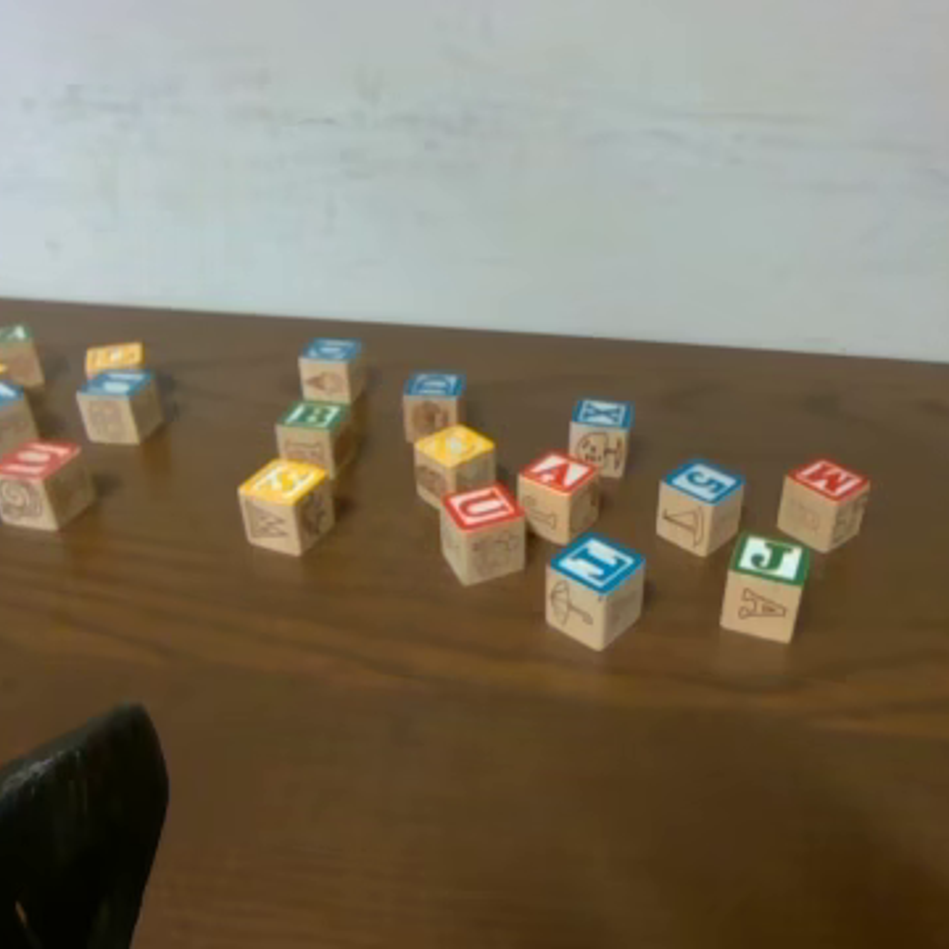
1. whats the distance to the yellow block @ (286, 478) from the gripper fingers
Roughly is fine.
33 centimeters
